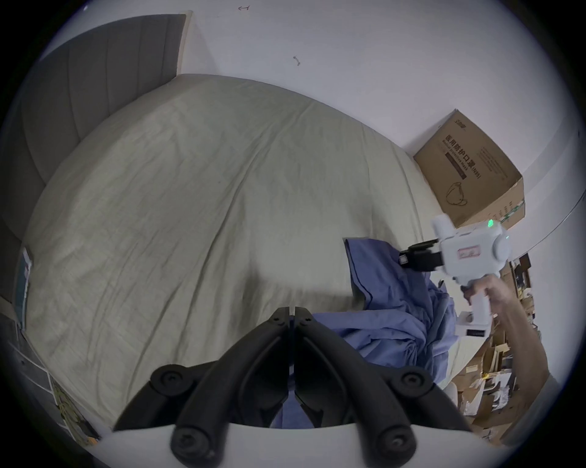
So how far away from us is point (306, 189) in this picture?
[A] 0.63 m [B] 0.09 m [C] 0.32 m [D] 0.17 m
C
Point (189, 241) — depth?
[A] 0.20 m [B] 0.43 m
A
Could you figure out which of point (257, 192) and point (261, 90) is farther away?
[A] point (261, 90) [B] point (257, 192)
A
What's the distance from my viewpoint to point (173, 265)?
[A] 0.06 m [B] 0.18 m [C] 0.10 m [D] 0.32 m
B
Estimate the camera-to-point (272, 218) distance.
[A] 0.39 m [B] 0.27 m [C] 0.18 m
B
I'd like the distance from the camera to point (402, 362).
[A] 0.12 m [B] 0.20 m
B
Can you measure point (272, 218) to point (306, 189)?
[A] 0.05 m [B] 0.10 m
B
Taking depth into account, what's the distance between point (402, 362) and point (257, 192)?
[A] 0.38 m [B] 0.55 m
A
